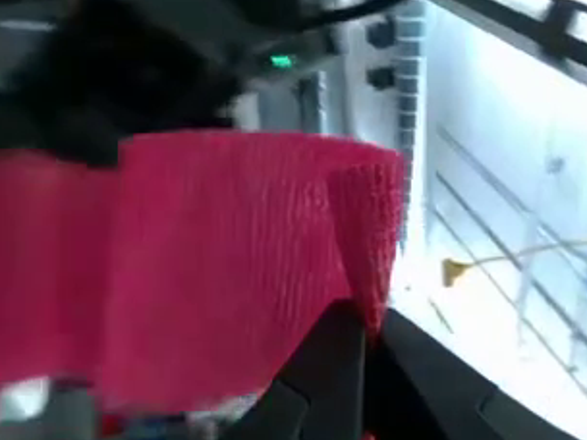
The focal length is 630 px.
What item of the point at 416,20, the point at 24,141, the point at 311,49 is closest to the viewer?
the point at 24,141

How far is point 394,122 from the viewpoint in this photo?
4.715 meters

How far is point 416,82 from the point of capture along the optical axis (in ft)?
14.489

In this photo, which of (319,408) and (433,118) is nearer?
(319,408)

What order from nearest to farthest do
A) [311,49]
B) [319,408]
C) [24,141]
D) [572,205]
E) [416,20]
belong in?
[319,408]
[24,141]
[311,49]
[572,205]
[416,20]

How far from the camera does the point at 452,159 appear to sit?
436.3cm

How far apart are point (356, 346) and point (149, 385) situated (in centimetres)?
5.9

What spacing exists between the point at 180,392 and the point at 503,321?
4.229 m

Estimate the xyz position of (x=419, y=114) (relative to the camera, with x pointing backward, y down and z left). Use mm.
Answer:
(-4468, -755, -912)

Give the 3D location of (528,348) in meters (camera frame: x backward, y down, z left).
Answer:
(-3.916, 0.815, -1.492)

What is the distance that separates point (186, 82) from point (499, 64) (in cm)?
363.2

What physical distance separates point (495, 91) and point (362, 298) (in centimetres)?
379.7

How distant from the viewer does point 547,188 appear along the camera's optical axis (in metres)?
3.348

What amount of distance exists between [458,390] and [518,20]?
2.155 m

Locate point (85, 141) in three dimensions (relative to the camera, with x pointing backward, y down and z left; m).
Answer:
(-0.213, -0.026, 0.070)

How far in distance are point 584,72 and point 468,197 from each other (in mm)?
2634

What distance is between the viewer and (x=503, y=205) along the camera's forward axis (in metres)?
3.862

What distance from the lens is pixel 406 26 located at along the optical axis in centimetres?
438.0

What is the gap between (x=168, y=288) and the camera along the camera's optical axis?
0.130 metres

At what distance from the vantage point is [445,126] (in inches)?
172.27

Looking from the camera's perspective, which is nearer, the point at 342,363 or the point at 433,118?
the point at 342,363

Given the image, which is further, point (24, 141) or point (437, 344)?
point (24, 141)

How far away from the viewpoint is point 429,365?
0.260 feet
